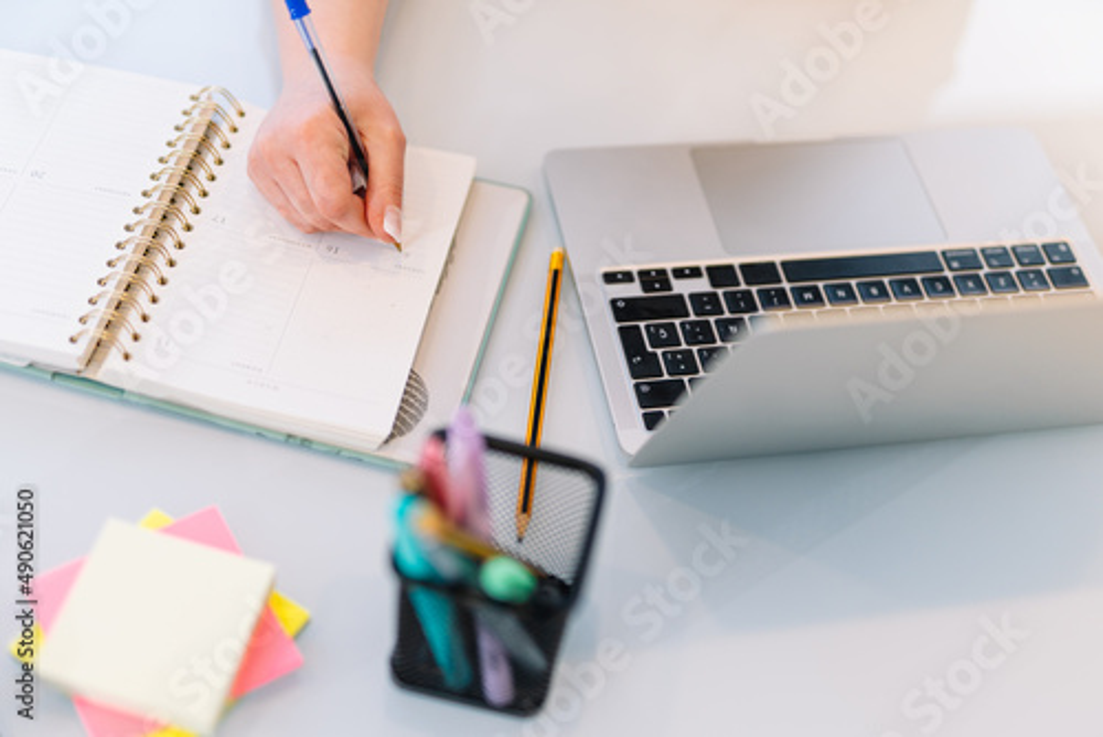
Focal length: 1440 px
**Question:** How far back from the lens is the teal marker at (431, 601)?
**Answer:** It's roughly 21.8 inches from the lens.

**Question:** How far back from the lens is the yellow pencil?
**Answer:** It's roughly 27.3 inches from the lens.

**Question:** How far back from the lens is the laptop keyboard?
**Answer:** It's roughly 28.9 inches from the lens.

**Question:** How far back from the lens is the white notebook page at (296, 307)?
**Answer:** It's roughly 27.3 inches from the lens.

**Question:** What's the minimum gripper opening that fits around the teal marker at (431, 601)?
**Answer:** Looks like 0.6 inches.

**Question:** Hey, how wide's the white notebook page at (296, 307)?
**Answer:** 6.1 inches or so.

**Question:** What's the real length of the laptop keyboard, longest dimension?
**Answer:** 9.2 inches.

